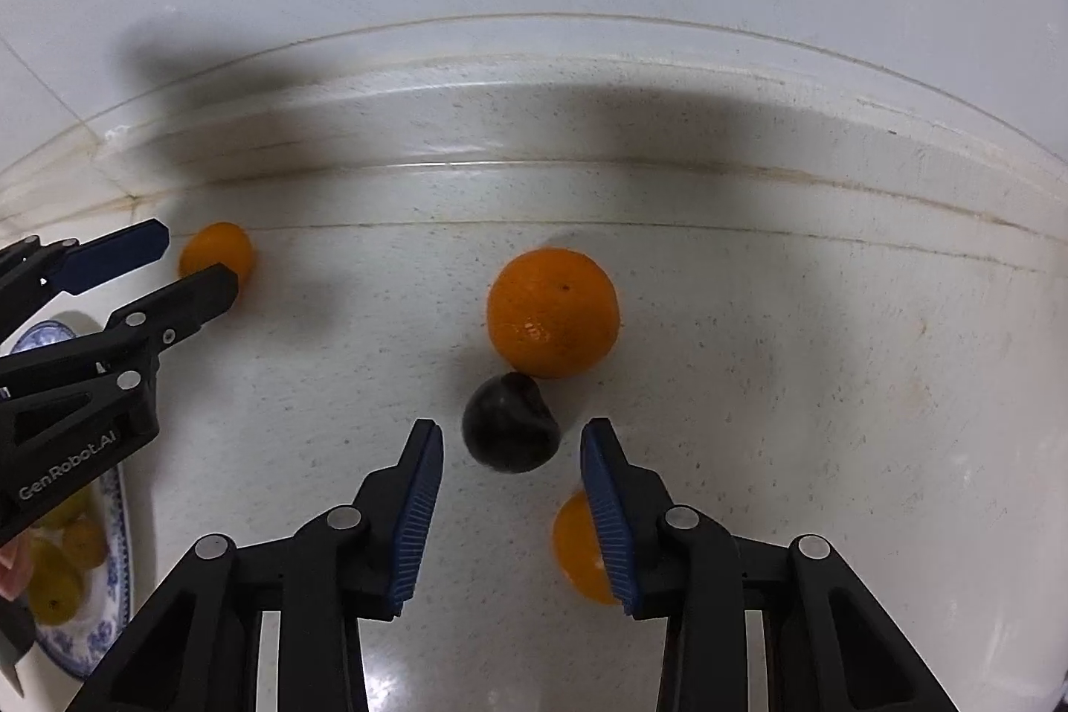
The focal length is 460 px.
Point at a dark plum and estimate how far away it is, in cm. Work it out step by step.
Pixel: (510, 423)
Edge pixels: (483, 383), (531, 471)
Span in pixels = √((531 - 483)² + (471 - 383)²) = 100 px
Actual span ≈ 3.0 cm
Distance = focal length · actual span / span in pixels = 460 · 3.0 / 100 = 13.8 cm
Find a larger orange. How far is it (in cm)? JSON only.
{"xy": [553, 312], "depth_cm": 12.7}
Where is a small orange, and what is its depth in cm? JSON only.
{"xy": [219, 251], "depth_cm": 15.3}
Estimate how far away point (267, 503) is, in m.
0.146
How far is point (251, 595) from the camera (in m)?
0.060
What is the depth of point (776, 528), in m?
0.130
